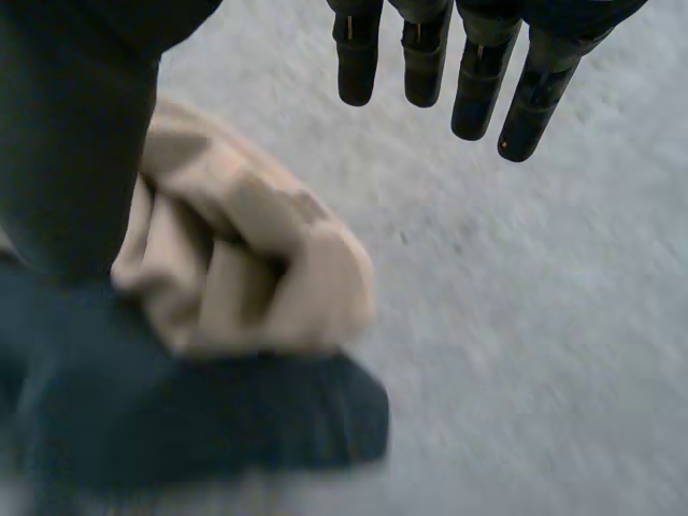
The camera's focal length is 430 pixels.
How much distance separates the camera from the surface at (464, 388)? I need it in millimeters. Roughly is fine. 571 mm
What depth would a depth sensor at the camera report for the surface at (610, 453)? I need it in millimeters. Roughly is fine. 542 mm
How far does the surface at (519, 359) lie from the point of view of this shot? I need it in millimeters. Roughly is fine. 562 mm
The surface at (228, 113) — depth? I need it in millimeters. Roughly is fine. 630 mm
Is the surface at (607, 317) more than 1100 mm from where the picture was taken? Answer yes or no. No
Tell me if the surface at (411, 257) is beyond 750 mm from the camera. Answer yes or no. No
